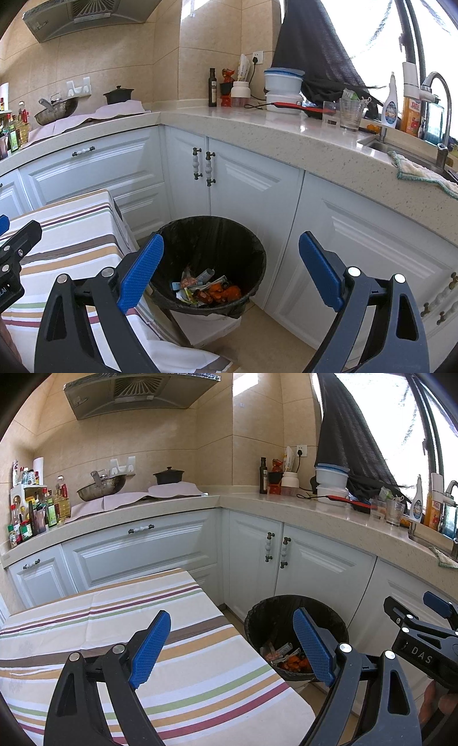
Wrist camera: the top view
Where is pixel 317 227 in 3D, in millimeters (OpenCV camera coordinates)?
(187, 87, 349)

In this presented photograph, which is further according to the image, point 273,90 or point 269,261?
point 273,90

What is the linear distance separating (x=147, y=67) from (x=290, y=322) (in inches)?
68.00

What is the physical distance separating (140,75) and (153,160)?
30.51 inches

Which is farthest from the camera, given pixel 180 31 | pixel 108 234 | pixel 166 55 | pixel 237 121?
pixel 166 55

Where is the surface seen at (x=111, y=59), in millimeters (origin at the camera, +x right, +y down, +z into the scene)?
(-853, -907, 865)

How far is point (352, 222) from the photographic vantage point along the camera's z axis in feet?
0.920

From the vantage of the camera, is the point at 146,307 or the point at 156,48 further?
the point at 156,48

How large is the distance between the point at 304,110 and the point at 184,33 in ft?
2.535

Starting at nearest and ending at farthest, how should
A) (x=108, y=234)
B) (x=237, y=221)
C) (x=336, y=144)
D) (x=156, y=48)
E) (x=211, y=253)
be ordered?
(x=336, y=144) < (x=108, y=234) < (x=211, y=253) < (x=237, y=221) < (x=156, y=48)

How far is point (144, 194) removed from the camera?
91.4 cm

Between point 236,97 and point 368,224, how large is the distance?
2.883ft

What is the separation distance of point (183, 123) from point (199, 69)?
1.649ft

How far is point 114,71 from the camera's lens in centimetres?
93.3

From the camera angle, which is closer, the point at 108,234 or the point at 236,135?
the point at 108,234

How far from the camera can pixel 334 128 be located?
17.55 inches

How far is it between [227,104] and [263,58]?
1.218 ft

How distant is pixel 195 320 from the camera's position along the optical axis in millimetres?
449

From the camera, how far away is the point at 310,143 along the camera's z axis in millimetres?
281

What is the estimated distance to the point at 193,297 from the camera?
1.367 ft

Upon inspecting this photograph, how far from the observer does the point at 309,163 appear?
0.975 feet

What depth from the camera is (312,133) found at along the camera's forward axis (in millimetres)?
313

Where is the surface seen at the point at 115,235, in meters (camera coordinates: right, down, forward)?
(-0.241, 0.103, 0.323)
